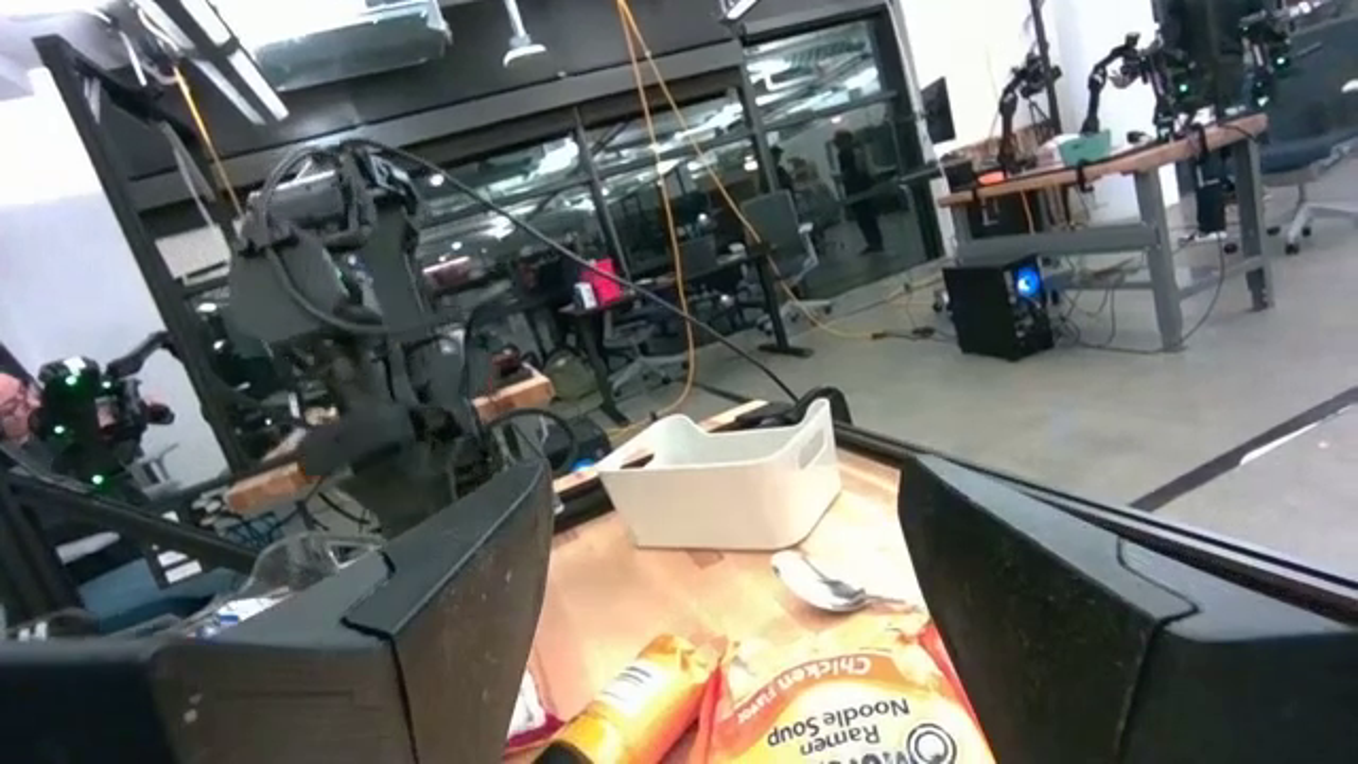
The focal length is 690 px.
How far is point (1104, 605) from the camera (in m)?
0.069
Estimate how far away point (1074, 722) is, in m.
0.074
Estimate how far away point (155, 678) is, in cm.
3.7
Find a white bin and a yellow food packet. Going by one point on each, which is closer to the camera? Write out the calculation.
White bin: at (733, 489), depth ≈ 54.6 cm
Yellow food packet: at (851, 699), depth ≈ 31.7 cm
Comparison: 31.7 < 54.6
Closer to the camera: yellow food packet
